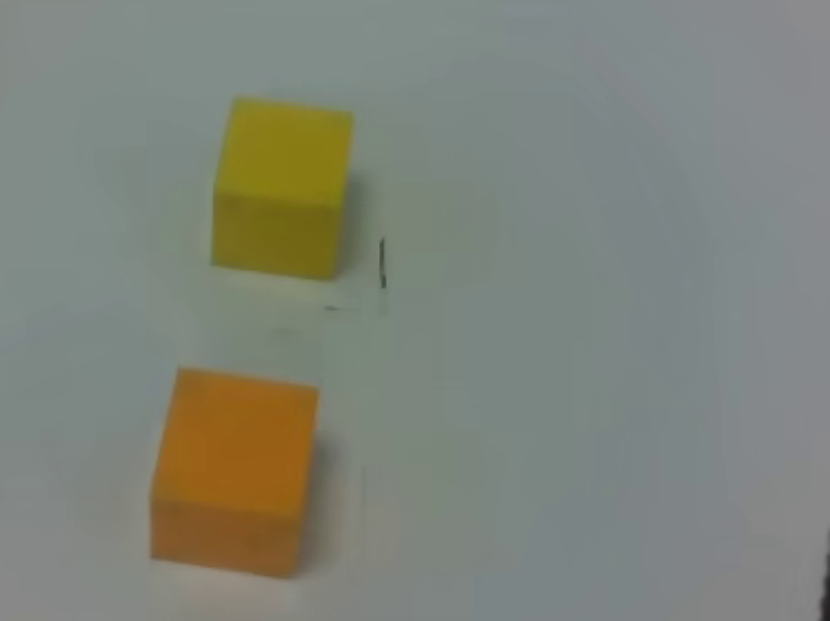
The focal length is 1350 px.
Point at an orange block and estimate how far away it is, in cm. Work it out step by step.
Position in the image: (236, 446)
Opposite edges: (219, 566), (247, 377)
Size in pixels = √((247 − 219)² + (566 − 377)²) = 191 px
Physical size ≈ 5.4 cm
Depth = focal length × physical size / size in pixels = 1350 × 5.4 / 191 = 38.2 cm
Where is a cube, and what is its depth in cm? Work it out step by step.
Position in the image: (280, 185)
Opposite edges: (269, 271), (292, 106)
Size in pixels = √((292 − 269)² + (271 − 106)²) = 167 px
Physical size ≈ 5.5 cm
Depth = focal length × physical size / size in pixels = 1350 × 5.5 / 167 = 44.5 cm
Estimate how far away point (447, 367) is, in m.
0.44
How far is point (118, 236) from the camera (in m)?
0.46
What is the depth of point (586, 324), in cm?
45.1
